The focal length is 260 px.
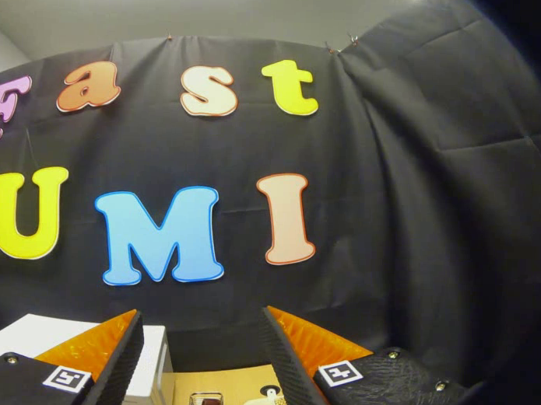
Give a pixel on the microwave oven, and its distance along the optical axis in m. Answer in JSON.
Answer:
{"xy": [153, 381], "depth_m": 0.284}

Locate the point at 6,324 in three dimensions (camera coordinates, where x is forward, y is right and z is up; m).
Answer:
(0.359, -0.814, -0.480)

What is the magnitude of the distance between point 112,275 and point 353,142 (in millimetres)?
923

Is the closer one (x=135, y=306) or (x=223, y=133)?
(x=135, y=306)

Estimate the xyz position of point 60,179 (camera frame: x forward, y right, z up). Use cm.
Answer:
(51.7, -58.2, 8.3)

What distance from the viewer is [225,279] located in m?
0.66

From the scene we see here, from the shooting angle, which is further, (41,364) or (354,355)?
(354,355)

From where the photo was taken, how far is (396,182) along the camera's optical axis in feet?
2.53

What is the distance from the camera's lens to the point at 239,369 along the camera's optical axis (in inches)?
23.64

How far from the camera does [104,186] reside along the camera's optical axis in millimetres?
574

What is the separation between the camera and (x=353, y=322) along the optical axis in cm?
76.0

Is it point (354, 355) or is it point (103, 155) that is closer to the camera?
point (354, 355)

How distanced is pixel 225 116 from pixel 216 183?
251 millimetres

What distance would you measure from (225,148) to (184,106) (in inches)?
7.88

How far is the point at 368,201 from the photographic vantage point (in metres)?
0.83

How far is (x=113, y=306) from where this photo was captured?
53.5cm

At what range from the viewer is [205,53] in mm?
752

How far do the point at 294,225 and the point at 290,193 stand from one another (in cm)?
11.2
